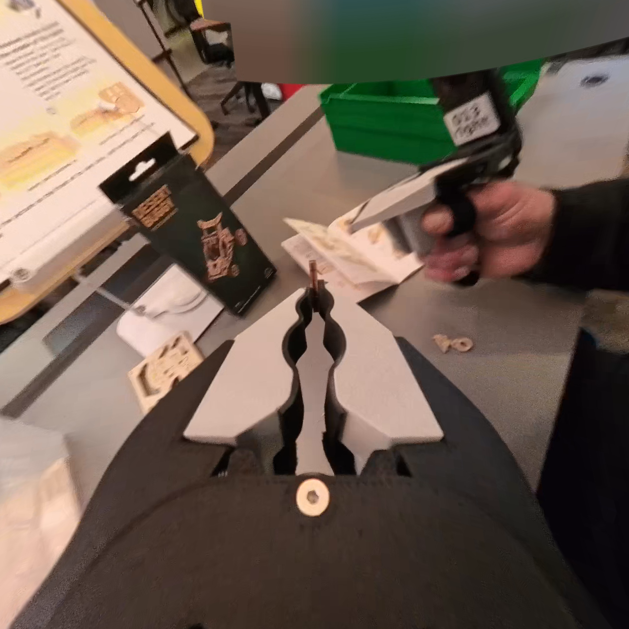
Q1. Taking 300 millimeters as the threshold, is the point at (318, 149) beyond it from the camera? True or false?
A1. true

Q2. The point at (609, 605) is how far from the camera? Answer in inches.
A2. It's about 6.6 inches away.

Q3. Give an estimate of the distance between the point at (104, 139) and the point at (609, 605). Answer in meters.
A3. 0.574 meters

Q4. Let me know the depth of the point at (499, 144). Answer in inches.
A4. 7.9 inches, roughly.

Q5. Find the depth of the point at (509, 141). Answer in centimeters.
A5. It's roughly 20.1 centimeters from the lens.

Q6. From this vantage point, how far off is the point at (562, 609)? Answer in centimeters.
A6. Looks like 3.9 centimeters.

